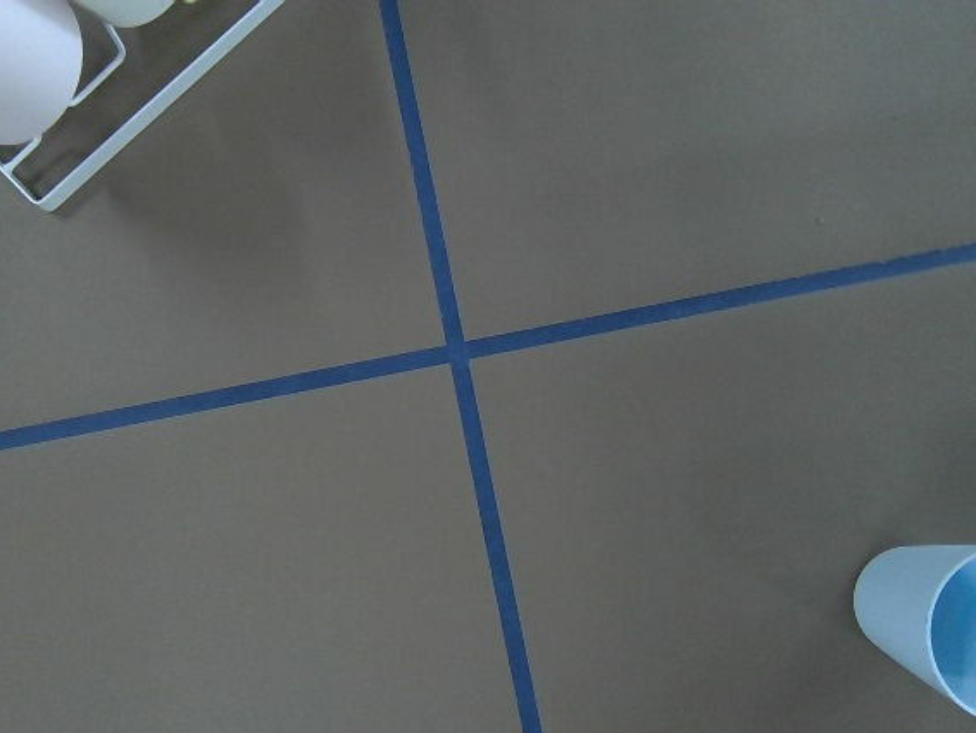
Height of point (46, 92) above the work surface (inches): 4
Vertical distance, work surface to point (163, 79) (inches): 0
